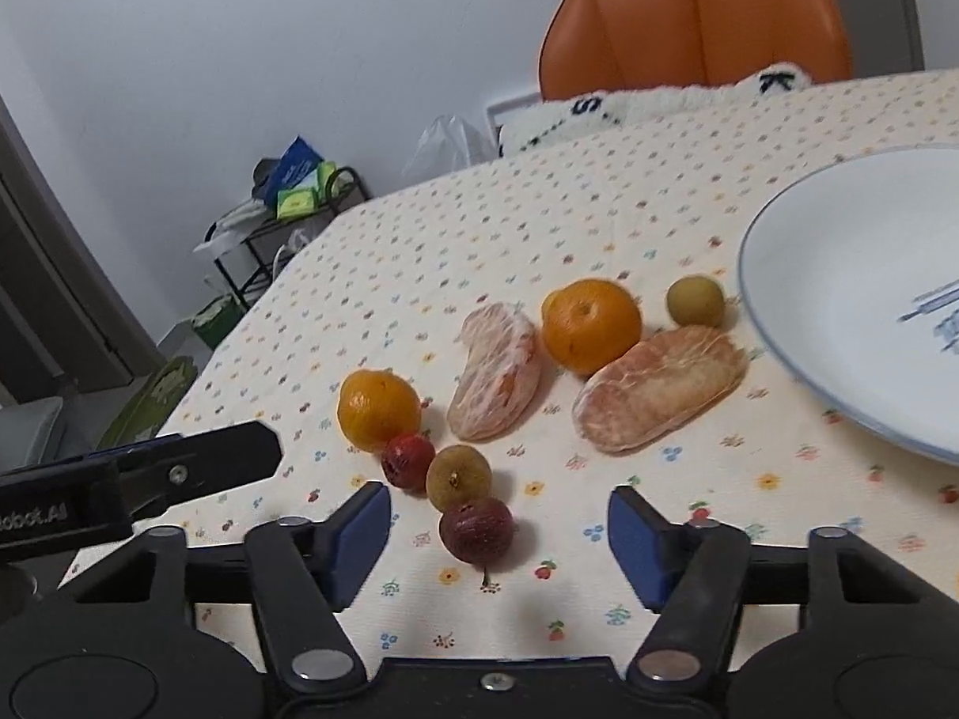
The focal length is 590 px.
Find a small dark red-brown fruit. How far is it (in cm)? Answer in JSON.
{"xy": [478, 532], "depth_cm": 19.7}
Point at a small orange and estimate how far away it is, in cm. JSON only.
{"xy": [592, 322], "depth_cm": 24.2}
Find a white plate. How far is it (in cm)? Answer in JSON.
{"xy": [935, 290], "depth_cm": 20.7}
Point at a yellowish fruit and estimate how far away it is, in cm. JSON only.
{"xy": [693, 300], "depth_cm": 24.8}
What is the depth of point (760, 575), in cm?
8.5
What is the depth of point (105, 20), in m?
1.65
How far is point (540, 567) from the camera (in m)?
0.20
